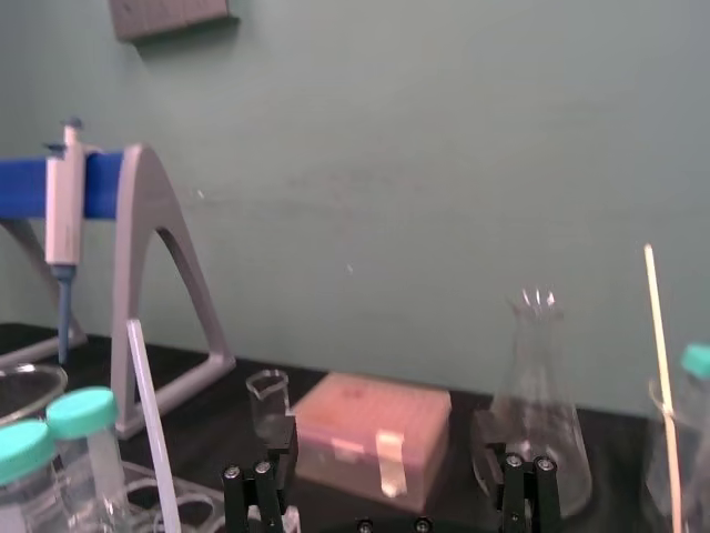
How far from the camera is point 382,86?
680mm

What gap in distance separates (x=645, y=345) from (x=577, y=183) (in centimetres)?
25.7

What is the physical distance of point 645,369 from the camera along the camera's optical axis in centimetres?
63.9

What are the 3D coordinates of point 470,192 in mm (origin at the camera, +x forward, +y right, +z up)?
(672, 172, 124)

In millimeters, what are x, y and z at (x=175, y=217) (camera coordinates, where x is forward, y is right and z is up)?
(458, -193, 59)

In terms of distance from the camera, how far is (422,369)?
788 millimetres

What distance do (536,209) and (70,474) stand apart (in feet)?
2.023

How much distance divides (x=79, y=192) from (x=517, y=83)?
1.838 ft

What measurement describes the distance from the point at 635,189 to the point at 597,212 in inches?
2.10

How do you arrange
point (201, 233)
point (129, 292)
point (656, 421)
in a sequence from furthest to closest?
1. point (201, 233)
2. point (129, 292)
3. point (656, 421)

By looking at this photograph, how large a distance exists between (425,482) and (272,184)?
0.623 m

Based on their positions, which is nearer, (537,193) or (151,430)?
(151,430)

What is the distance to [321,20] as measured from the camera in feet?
2.255

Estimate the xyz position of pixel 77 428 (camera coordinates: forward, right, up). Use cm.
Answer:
(23.6, -15.4, -8.4)

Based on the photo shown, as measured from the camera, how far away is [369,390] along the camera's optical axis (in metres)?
0.382

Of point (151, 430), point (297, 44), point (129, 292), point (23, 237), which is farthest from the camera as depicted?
point (297, 44)

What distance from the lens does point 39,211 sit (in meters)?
0.483

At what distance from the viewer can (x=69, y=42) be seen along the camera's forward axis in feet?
2.960

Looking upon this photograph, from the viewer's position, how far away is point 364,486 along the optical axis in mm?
328

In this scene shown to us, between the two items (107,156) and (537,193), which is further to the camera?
(537,193)

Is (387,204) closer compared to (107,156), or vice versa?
(107,156)

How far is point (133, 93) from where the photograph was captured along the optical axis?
874mm

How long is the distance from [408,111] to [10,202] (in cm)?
53.8
